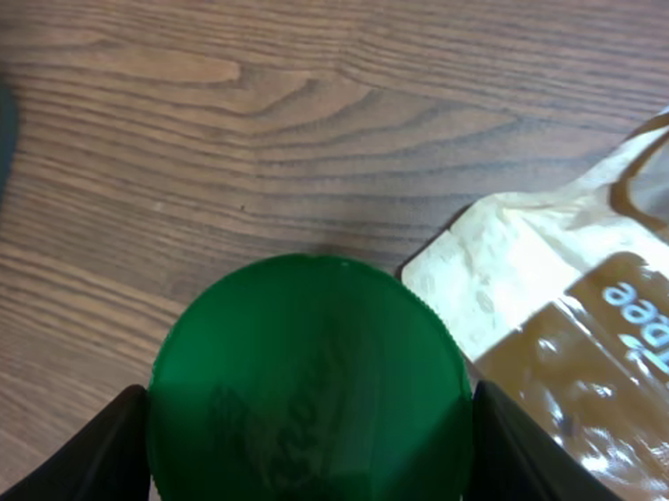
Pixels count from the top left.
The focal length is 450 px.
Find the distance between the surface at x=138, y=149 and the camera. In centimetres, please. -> 22.6 centimetres.
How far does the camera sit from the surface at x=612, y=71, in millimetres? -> 196 millimetres.
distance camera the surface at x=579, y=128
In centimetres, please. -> 19.6 centimetres.
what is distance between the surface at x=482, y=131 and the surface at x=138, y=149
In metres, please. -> 0.167 metres.
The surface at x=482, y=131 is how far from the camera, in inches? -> 7.9 inches.
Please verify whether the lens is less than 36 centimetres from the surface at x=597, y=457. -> Yes.
